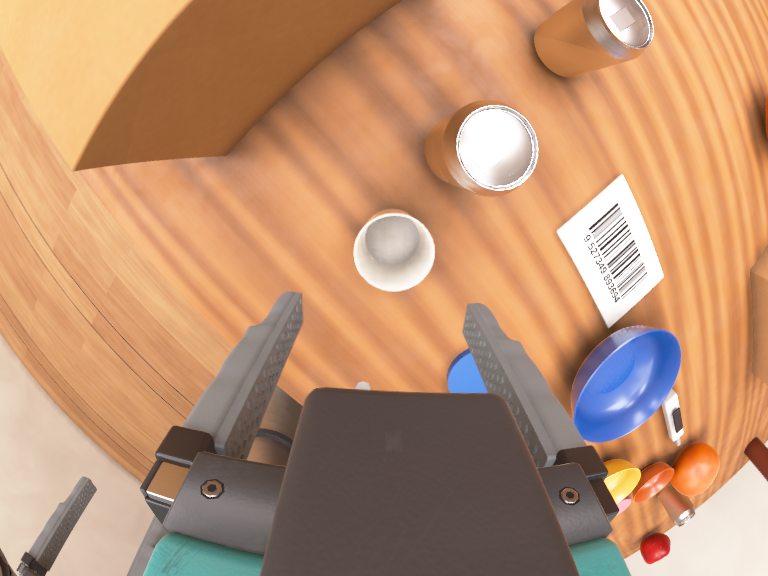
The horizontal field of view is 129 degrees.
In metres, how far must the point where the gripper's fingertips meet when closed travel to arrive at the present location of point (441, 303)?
0.20

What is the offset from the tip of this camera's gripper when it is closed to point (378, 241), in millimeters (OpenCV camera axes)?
(-5, -57, 156)

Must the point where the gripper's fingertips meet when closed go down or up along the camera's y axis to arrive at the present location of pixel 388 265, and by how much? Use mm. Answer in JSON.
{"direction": "up", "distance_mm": 34}

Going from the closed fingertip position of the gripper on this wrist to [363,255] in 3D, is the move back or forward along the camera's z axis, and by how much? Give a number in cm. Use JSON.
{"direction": "forward", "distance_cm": 13.7}

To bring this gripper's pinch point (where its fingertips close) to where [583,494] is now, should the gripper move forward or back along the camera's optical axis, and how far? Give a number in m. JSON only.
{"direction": "back", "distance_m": 0.117}

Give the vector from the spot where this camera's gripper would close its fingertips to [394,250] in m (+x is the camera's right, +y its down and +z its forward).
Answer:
(0.010, -0.049, 0.160)

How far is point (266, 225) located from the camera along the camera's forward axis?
0.33 metres

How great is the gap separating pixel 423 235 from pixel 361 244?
0.183 feet

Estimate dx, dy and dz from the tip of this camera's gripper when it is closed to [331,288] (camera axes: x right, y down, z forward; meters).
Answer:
(-0.055, -0.012, 0.183)

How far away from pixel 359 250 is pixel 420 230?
0.06 m

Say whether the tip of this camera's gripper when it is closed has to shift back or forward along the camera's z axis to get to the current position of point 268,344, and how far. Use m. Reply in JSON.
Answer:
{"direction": "back", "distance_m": 0.051}

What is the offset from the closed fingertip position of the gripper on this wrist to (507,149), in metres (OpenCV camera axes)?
(0.077, -0.099, 0.023)

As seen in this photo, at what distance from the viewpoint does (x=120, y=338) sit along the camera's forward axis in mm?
1355

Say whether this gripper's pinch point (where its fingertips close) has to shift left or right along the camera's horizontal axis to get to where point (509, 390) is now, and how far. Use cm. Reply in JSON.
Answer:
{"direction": "right", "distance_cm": 4.1}

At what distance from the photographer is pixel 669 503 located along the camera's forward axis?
50.7 centimetres

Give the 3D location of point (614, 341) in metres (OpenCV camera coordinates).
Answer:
(0.268, 0.062, 0.331)

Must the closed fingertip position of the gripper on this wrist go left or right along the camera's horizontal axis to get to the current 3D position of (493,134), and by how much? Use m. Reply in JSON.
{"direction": "right", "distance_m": 0.067}

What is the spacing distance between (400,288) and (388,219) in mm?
72

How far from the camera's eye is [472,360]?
0.37 meters

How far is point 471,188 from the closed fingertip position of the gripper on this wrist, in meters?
0.10
